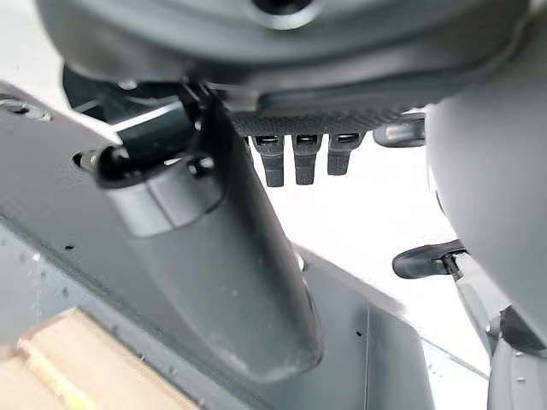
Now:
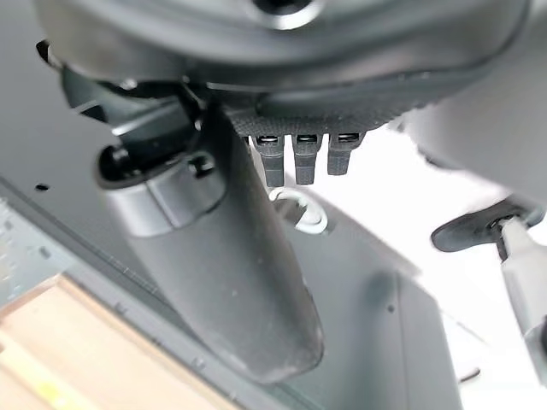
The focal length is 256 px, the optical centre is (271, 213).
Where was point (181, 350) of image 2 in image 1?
[161, 360]
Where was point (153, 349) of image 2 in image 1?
[141, 365]
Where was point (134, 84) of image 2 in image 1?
on the gripper
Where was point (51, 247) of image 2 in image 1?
[73, 287]
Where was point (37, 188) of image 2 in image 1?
[66, 248]
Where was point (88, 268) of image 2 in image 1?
[96, 299]
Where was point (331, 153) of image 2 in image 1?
on the gripper
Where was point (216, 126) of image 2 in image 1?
on the gripper
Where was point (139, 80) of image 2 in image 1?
on the gripper
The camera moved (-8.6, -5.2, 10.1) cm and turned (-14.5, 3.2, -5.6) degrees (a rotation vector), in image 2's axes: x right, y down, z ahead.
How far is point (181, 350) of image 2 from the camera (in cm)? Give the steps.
Match in image 1: (161, 360)
Lens distortion: small
Without the rotation = (161, 360) rotated by (14.5, -3.2, 5.6) degrees = (145, 275)
Shift in y = 275 - 350 = -75 px
Pixels from centre = 275 - 213 = 62 px
Depth = (focal length * move down - pixels from centre * move ahead) / shift = (256 * (-5.2) - 62 * 10.1) / (-75) = (-1331.2 - 626.2) / (-75) = -1957.4 / (-75) = 26.1 cm
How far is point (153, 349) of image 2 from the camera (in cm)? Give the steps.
Match in image 1: (141, 365)
Lens distortion: small
Without the rotation = (141, 365) rotated by (14.5, -3.2, 5.6) degrees = (127, 278)
Shift in y = 278 - 349 = -71 px
Pixels from centre = 278 - 213 = 65 px
Depth = (focal length * move down - pixels from centre * move ahead) / shift = (256 * (-5.2) - 65 * 10.1) / (-71) = (-1331.2 - 656.5) / (-71) = -1987.7 / (-71) = 28.0 cm
